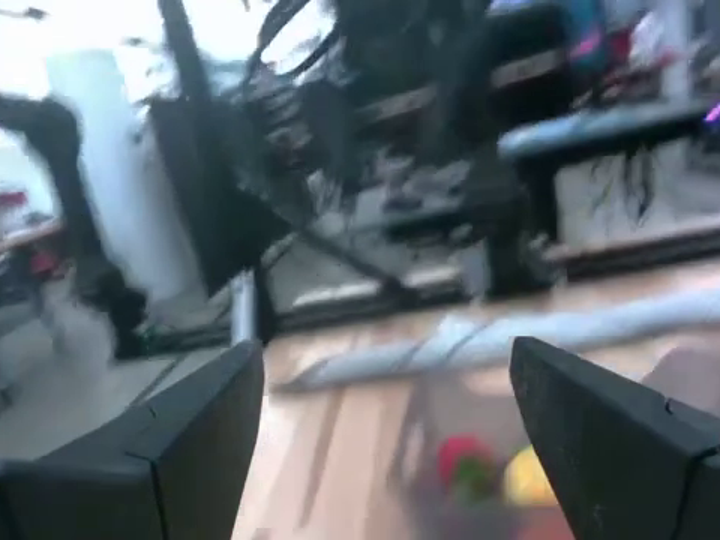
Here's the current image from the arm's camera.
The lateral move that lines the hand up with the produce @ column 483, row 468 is 8.4 cm right.
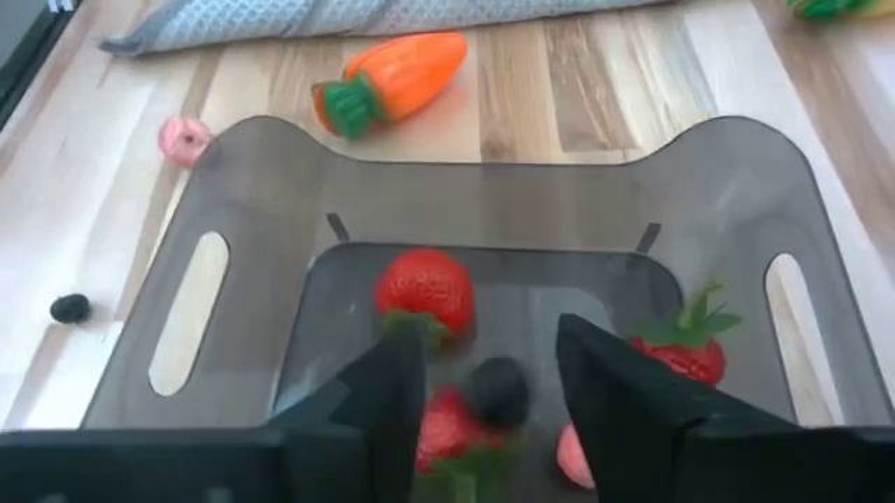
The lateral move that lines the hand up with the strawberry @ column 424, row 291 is 2.0 cm left.
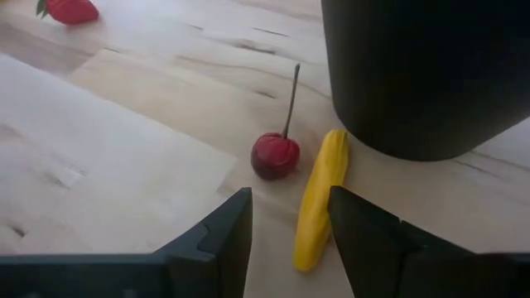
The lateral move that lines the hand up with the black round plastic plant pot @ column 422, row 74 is 3.8 cm right.
